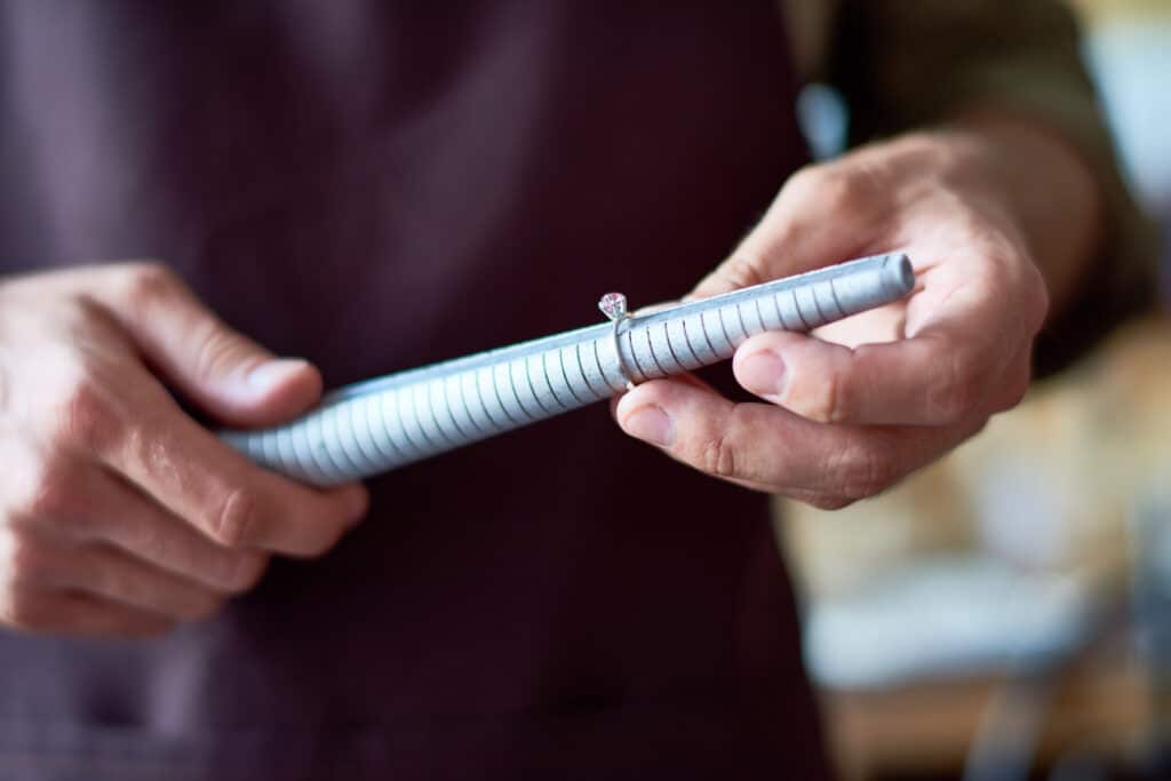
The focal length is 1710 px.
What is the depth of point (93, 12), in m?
0.512
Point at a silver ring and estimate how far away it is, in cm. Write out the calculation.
Location: (616, 318)
Endpoints: (611, 293), (628, 390)
Size in the image = sqrt((628 - 611)^2 + (390 - 293)^2) = 98 px
Real size: about 2.4 cm
Depth = focal length * real size / size in the image = 1710 * 2.4 / 98 = 41.9 cm
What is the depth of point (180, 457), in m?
0.449
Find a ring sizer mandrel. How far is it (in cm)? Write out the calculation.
Location: (552, 375)
Endpoints: (253, 459), (909, 267)
Size in the image = sqrt((909 - 253)^2 + (459 - 267)^2) = 684 px
Real size: about 16.7 cm
Depth = focal length * real size / size in the image = 1710 * 16.7 / 684 = 41.8 cm
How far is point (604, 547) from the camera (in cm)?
55.0
